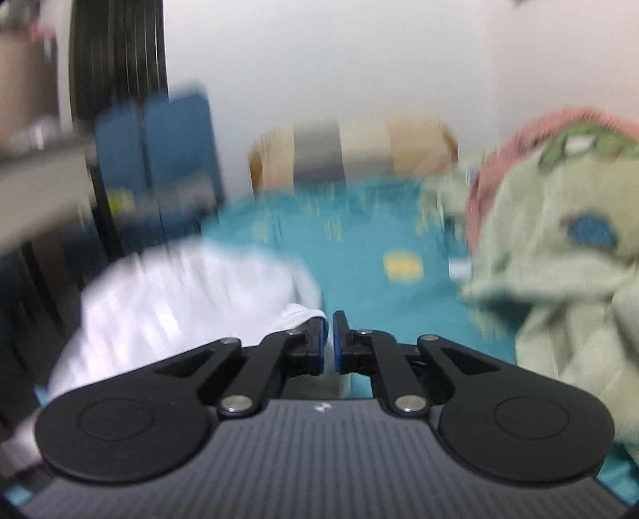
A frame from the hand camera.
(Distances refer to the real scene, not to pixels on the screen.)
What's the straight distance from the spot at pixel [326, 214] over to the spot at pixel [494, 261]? Around 45.7 cm, point to point.
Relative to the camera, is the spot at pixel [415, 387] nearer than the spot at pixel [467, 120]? Yes
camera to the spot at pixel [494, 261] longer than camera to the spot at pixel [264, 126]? No
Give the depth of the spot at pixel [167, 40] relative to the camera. The camera is 107.9 cm from the spot at pixel [167, 40].
